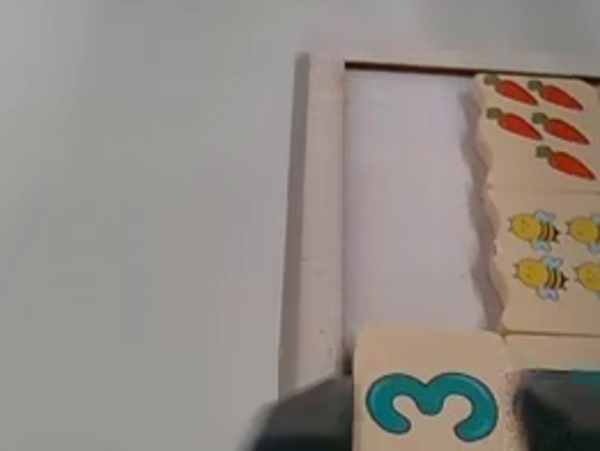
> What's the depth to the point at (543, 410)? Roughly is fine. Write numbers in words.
Nine centimetres.
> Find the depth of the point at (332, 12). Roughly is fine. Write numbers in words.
Twenty-three centimetres.
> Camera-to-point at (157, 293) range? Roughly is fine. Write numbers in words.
Seventeen centimetres.
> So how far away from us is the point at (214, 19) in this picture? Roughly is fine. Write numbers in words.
Twenty-two centimetres.
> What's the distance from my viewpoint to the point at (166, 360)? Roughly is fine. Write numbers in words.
Sixteen centimetres.
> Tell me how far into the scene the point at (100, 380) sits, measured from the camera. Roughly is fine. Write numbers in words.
Sixteen centimetres.
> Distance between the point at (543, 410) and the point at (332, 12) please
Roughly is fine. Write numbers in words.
Sixteen centimetres.
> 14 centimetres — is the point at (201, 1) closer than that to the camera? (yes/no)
No.
